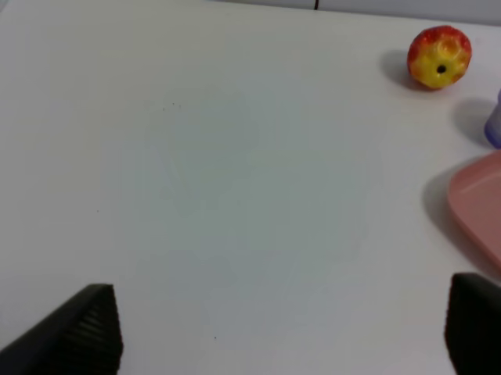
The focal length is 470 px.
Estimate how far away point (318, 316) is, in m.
0.368
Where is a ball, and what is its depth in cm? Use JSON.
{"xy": [438, 57], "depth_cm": 48.9}
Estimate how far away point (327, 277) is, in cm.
39.0
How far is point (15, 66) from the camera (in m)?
0.521
